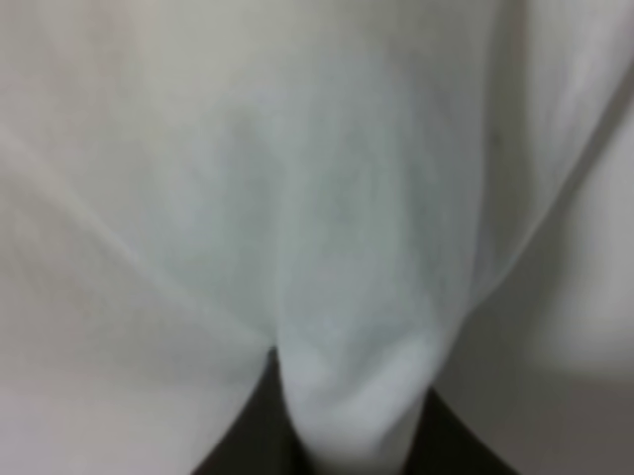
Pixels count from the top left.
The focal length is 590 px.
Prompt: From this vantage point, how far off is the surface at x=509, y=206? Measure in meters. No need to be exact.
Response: 0.11 meters

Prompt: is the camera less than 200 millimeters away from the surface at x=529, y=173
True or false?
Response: true

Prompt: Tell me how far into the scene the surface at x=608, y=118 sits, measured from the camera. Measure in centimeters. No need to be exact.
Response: 10 centimeters

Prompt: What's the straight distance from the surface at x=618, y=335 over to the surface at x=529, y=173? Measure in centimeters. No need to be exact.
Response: 3 centimeters

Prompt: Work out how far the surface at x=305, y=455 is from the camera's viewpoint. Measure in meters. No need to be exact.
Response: 0.10 meters

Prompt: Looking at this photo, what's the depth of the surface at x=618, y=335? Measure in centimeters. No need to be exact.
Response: 11 centimeters

